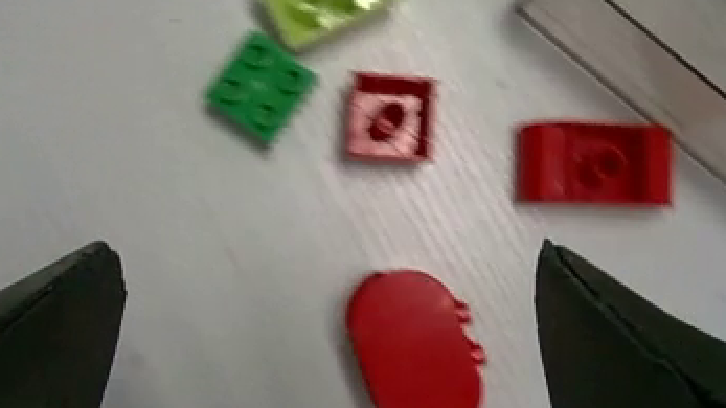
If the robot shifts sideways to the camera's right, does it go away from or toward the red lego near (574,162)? toward
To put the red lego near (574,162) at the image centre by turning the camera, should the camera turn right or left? right
